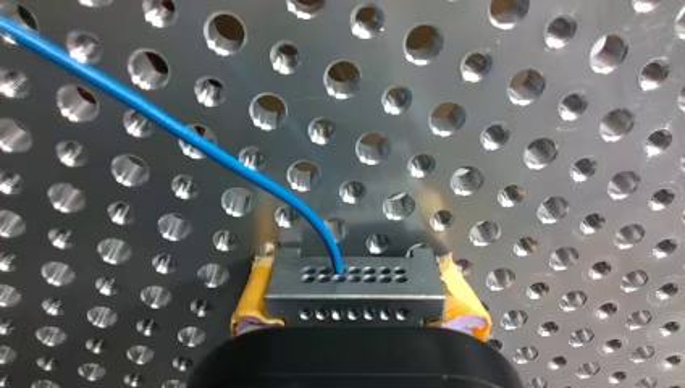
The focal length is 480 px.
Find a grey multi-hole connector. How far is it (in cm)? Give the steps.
Location: (386, 293)
Endpoints: (268, 287), (441, 287)
Apparent size = 441 − 268 = 173 px
Actual size ≈ 3.8 cm
Depth = focal length × actual size ÷ apparent size = 480 × 3.8 ÷ 173 = 10.5 cm
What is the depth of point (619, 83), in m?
0.121
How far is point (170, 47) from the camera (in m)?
0.111
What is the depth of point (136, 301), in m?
0.153
